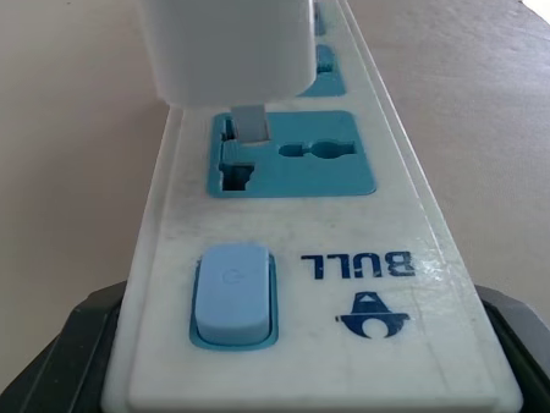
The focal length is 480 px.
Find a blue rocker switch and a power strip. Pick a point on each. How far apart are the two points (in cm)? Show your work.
Blue rocker switch: at (232, 308), depth ≈ 7.1 cm
Power strip: at (384, 378), depth ≈ 6.6 cm
Difference in the image plane ≈ 2.3 cm
Depth difference = 7.1 - 6.6 = 0.5 cm
Total distance = √(difference in the image plane² + depth difference²) = √(2.3² + 0.5²) = 2.4 cm
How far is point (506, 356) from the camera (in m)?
0.071
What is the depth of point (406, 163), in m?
0.103
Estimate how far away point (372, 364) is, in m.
0.067
